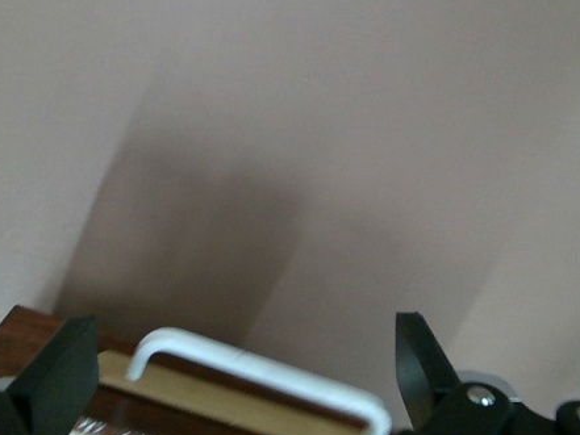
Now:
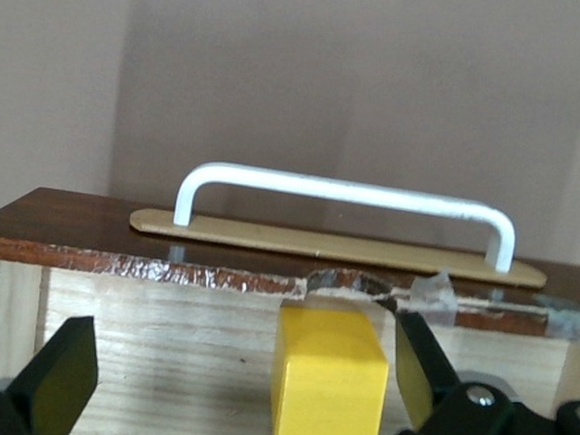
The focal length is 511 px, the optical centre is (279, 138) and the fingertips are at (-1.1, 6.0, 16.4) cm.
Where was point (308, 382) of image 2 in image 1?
out of view
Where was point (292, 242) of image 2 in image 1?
[217, 406]
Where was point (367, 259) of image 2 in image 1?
[273, 432]
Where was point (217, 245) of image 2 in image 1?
[157, 404]
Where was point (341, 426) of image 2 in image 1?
out of view
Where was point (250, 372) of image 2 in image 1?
out of view
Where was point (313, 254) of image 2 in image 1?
[231, 422]
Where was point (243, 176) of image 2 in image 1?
[191, 351]
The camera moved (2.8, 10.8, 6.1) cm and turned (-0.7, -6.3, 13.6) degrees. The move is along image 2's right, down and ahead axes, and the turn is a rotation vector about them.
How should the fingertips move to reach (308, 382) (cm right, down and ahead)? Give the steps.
In image 1: out of view, so can't triangulate
Depth ≈ 23.4 cm
Right of the camera = (x − centre x) × depth ÷ focal length = (308 − 279) × 23.4 ÷ 511 = 1.3 cm
Down from the camera = (y − centre y) × depth ÷ focal length = (382 − 138) × 23.4 ÷ 511 = 11.2 cm
From the fingertips = (right, down, depth) − fingertips = (1.3, 11.2, 23.4) − (-1.1, 6.0, 16.4) = (2.4, 5.2, 7.0) cm
Would the fingertips close on that exact spot? no
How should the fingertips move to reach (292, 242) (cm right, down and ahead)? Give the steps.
In image 1: (217, 406)
Lens distortion: small
With the camera's turn undone = (217, 406) rotated by (0.7, 6.3, -13.6) degrees = (337, 398)
Disparity in y = 398 − 242 = 156 px
Pixels from centre = 398 − 138 = 260 px
Depth = (focal length × move down − pixels from centre × move ahead) ÷ disparity = (511 × 10.8 − 260 × 6.1) ÷ 156 = (5518.8 − 1586) ÷ 156 = 3932.8 ÷ 156 = 25.2 cm
Right of the camera = (x − centre x) × depth ÷ focal length = (292 − 279) × 25.2 ÷ 511 = 0.6 cm
Down from the camera = (y − centre y) × depth ÷ focal length = (242 − 138) × 25.2 ÷ 511 = 5.1 cm
From the fingertips = (right, down, depth) − fingertips = (0.6, 5.1, 25.2) − (-1.1, 6.0, 16.4) = (1.7, -0.9, 8.8) cm
Would the fingertips close on that exact spot? no
